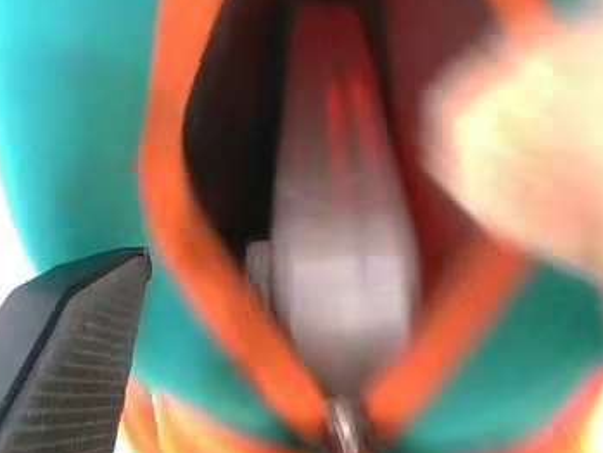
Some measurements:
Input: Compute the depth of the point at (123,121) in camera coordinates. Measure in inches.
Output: 3.7 inches
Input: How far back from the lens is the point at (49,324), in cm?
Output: 7.4 centimeters
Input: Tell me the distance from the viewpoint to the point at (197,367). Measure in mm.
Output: 120 millimeters
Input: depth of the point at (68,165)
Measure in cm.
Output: 9.7 centimeters
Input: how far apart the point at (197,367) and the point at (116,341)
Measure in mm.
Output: 29 millimeters
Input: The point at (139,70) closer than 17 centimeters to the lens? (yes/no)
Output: yes
